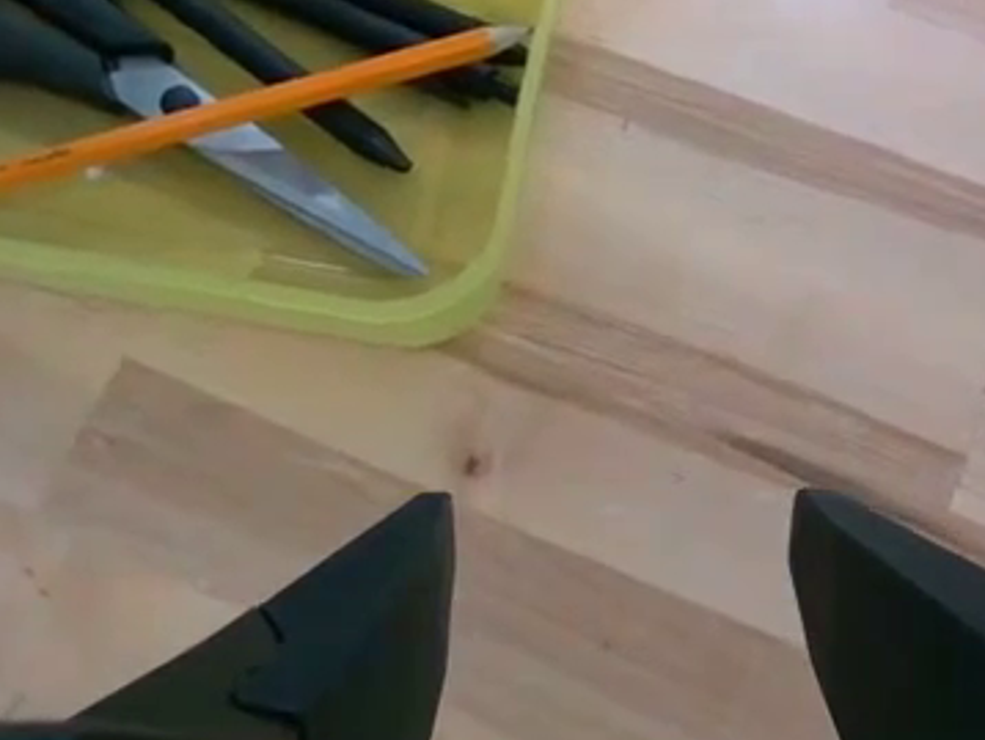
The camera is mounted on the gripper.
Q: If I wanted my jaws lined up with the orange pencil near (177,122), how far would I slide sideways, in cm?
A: left 10.8 cm
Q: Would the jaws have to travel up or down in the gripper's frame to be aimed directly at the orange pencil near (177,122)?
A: up
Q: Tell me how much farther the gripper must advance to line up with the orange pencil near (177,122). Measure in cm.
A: 14.0 cm
